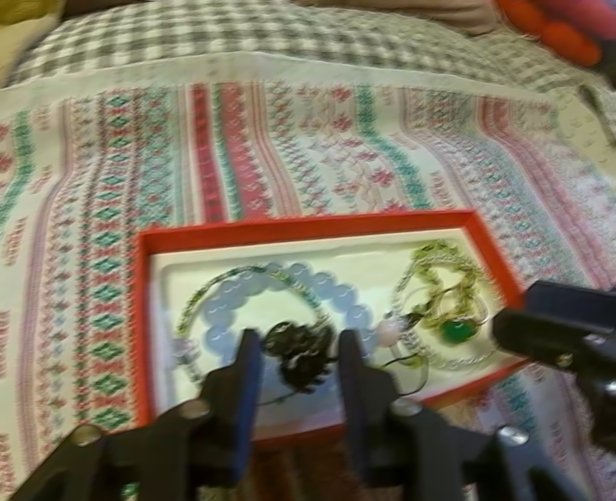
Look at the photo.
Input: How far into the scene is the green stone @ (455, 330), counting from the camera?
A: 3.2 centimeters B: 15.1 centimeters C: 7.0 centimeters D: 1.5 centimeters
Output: B
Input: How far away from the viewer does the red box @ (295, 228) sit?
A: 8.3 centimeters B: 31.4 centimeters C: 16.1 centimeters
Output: C
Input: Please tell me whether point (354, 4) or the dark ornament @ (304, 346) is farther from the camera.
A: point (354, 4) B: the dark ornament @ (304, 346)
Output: A
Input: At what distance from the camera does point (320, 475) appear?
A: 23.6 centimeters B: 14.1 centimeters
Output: B
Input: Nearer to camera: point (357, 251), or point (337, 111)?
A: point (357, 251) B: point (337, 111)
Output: A
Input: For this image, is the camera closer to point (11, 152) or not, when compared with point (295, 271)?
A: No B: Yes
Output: A
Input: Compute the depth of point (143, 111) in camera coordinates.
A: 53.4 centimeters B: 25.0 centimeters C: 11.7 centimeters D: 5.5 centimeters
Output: B
